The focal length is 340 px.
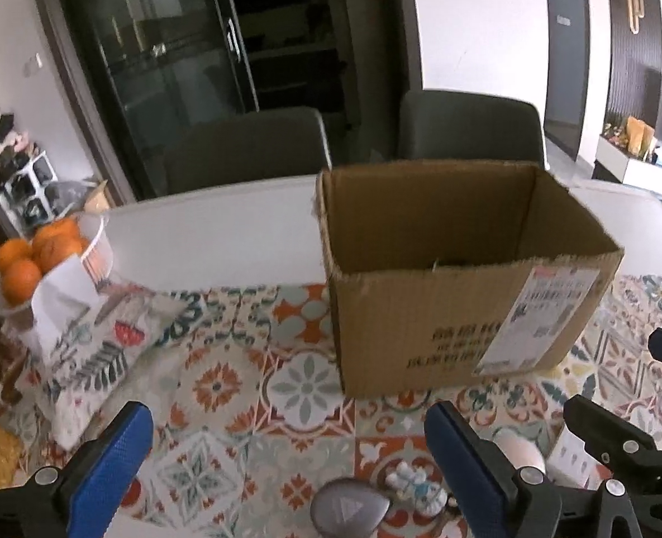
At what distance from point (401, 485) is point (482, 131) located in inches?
30.99

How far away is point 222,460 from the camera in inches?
10.29

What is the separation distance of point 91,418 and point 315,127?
2.049 ft

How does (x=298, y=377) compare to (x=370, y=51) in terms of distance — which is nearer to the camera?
(x=298, y=377)

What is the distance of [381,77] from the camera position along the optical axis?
1.417 m

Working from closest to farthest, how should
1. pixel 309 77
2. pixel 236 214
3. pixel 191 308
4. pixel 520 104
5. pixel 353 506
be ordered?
pixel 353 506 < pixel 191 308 < pixel 236 214 < pixel 520 104 < pixel 309 77

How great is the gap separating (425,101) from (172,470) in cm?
84.9

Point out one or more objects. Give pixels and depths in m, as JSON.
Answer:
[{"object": "open cardboard box", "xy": [460, 315], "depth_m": 0.225}]

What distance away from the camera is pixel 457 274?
0.199m

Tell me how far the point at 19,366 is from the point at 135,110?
59.46 inches

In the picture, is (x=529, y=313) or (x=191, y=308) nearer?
(x=529, y=313)

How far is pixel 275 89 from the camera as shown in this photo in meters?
2.902

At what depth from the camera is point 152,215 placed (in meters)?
0.618

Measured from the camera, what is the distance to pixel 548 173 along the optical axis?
288 millimetres

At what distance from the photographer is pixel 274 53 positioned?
8.685 ft

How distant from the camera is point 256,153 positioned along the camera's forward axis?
26.63 inches

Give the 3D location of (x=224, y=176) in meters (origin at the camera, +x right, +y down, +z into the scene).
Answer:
(-0.223, -0.202, 0.695)

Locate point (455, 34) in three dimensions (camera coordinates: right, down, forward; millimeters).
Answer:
(526, -953, 1089)
